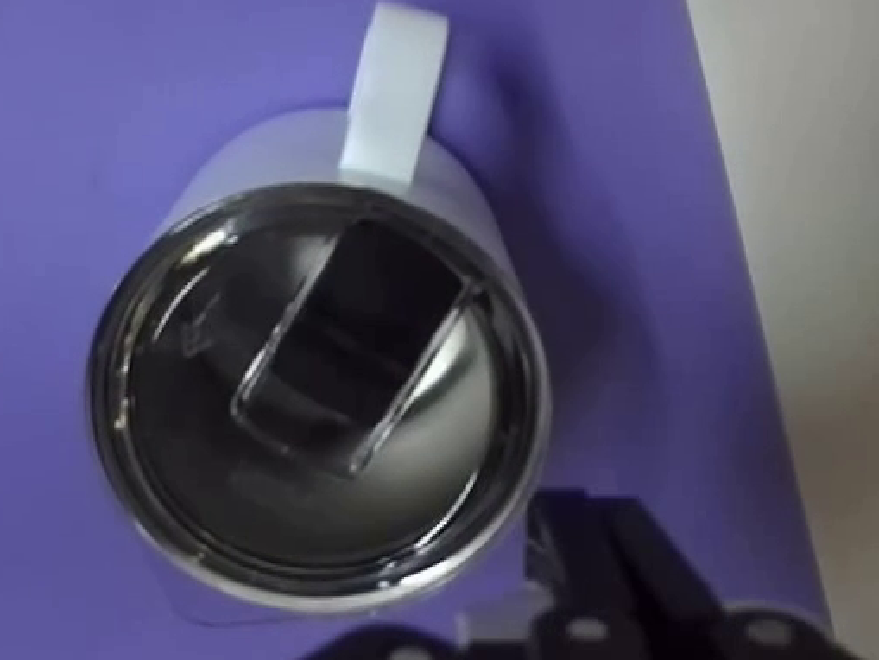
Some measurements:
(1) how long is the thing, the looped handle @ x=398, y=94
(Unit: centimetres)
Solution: 3.1 centimetres
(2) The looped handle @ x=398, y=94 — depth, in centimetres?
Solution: 23.1 centimetres
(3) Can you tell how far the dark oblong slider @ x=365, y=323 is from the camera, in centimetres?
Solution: 23.5 centimetres
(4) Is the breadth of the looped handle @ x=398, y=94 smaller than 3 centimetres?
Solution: Yes
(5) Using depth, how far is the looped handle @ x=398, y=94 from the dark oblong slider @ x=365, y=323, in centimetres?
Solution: 4.2 centimetres
